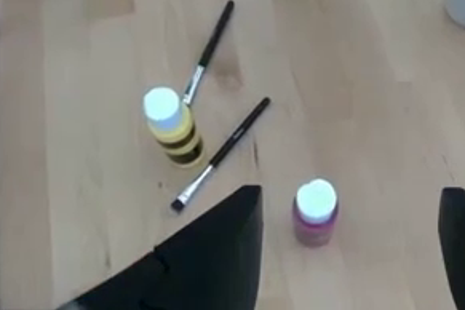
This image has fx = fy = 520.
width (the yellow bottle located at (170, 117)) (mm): 32
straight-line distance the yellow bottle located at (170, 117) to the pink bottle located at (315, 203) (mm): 124
